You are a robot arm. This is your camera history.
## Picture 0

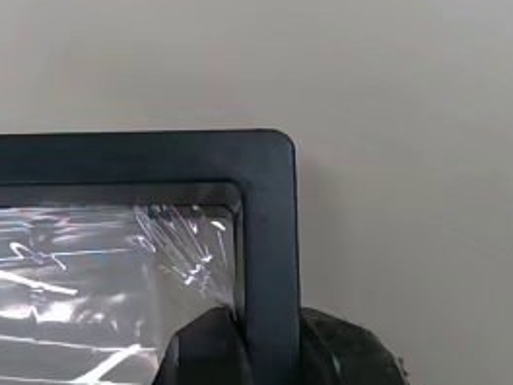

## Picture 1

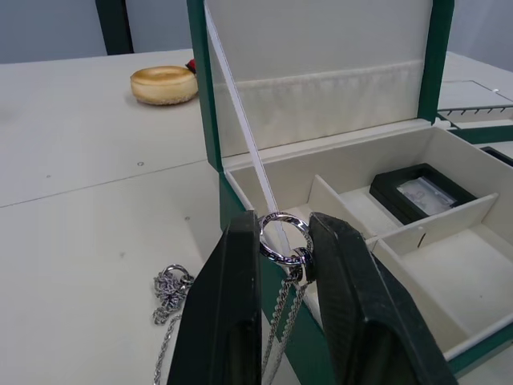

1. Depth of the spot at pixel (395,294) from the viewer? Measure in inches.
2.5
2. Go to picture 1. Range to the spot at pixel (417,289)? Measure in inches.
7.6
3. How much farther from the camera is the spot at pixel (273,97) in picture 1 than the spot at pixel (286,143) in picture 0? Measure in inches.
6.0
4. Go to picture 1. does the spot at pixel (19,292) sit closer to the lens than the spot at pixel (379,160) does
Yes
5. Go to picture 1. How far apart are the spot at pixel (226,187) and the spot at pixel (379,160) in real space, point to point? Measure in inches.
6.1
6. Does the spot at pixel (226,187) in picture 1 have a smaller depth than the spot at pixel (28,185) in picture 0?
No
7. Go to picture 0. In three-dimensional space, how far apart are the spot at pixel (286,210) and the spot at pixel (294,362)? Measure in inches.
0.7
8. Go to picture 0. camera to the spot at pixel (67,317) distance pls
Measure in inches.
3.7
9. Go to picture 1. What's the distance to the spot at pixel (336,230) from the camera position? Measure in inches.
3.2
